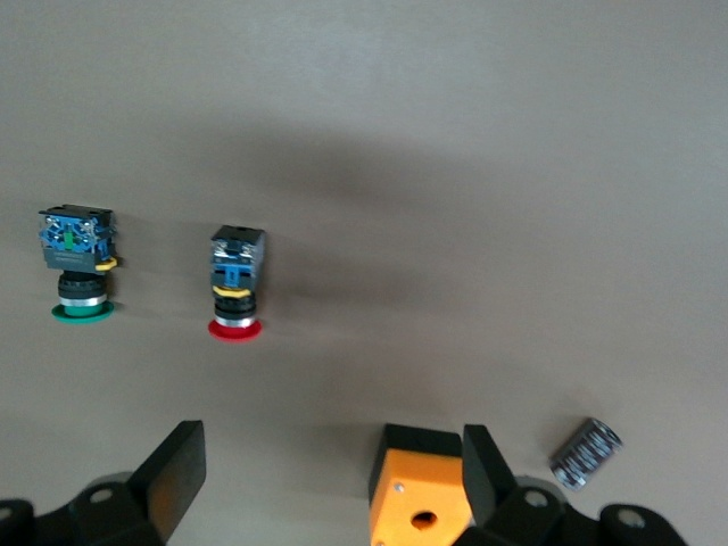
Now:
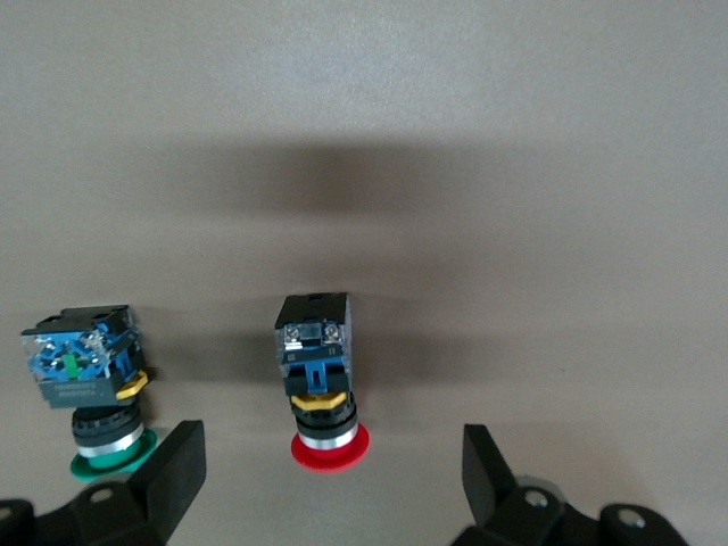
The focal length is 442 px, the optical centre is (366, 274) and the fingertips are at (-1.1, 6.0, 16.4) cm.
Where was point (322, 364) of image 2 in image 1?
[237, 268]
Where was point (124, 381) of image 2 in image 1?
[101, 260]
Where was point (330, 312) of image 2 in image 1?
[248, 237]
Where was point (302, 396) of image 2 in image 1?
[220, 286]
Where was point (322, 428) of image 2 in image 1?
[230, 312]
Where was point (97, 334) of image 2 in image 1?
[91, 223]
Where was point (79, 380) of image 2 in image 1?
[72, 251]
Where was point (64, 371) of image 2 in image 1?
[63, 243]
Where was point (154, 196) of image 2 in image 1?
[145, 141]
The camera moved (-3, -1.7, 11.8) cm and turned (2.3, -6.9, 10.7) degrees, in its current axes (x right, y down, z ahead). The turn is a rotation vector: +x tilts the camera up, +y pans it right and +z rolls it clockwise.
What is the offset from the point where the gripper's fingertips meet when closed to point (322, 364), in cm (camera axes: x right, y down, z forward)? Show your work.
In image 1: (237, 268)
Lens distortion: small
Corrected for the turn = (237, 268) rotated by (-2.3, 6.9, -10.7) degrees = (295, 304)
Parallax in y = 304 - 364 = -60 px
Pixels from centre = 304 - 274 = 30 px
Depth = (focal length · move down - pixels from centre · move ahead) / parallax = (442 · (-1.7) - 30 · 11.8) / (-60) = (-751.4 - 354) / (-60) = -1105.4 / (-60) = 18.4 cm
Right of the camera = (x - centre x) · depth / focal length = (322 - 366) · 18.4 / 442 = -1.8 cm
Down from the camera = (y - centre y) · depth / focal length = (364 - 274) · 18.4 / 442 = 3.7 cm
Offset = (right, down, depth) - fingertips = (-1.8, 3.7, 18.4) - (-1.1, 6.0, 16.4) = (-0.7, -2.3, 2.0) cm
Between the fingers? no
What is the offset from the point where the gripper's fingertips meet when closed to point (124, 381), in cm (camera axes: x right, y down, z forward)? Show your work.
In image 1: (101, 260)
Lens distortion: small
Corrected for the turn = (101, 260) rotated by (-2.3, 6.9, -10.7) degrees = (172, 320)
Parallax in y = 320 - 381 = -61 px
Pixels from centre = 320 - 274 = 46 px
Depth = (focal length · move down - pixels from centre · move ahead) / parallax = (442 · (-1.7) - 46 · 11.8) / (-61) = (-751.4 - 542.8) / (-61) = -1294.2 / (-61) = 21.2 cm
Right of the camera ≈ -11.8 cm
Down from the camera ≈ 5.2 cm
Offset = (right, down, depth) - fingertips = (-11.8, 5.2, 21.2) - (-1.1, 6.0, 16.4) = (-10.7, -0.8, 4.8) cm
Between the fingers? no
